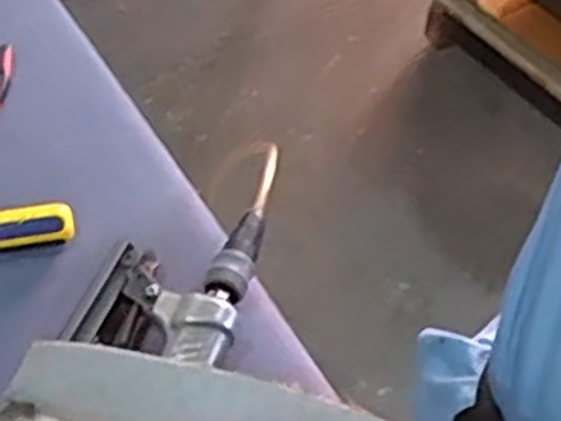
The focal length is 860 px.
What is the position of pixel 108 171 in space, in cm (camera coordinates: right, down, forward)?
(-13.3, -3.0, 65.7)

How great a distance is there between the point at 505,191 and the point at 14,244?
1179 millimetres

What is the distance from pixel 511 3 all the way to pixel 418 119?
0.282m

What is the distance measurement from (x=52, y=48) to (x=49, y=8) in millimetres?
60

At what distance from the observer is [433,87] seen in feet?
5.842

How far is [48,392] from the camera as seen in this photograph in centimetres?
34.0

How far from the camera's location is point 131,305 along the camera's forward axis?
56.2cm

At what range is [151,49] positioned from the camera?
187.3 centimetres

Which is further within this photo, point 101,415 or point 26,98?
point 26,98

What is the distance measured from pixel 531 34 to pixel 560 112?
168mm

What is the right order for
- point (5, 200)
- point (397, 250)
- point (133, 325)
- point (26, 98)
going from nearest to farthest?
point (133, 325)
point (5, 200)
point (26, 98)
point (397, 250)

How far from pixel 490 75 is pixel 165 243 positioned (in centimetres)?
127.7

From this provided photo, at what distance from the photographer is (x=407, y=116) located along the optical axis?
1736mm

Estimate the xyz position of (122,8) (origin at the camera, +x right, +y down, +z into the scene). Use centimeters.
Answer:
(-36.0, -46.2, 194.4)

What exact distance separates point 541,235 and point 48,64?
482 millimetres

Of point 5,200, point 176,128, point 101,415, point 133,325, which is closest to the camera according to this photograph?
point 101,415

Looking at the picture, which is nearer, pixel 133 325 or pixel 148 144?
pixel 133 325

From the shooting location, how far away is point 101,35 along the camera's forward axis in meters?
1.863

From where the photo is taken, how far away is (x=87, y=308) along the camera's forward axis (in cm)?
55.3

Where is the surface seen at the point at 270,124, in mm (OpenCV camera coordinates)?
(-23, -172, 1749)

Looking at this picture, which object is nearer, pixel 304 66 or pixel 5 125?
pixel 5 125

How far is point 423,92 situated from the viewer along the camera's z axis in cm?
178.2

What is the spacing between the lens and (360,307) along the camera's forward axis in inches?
57.13
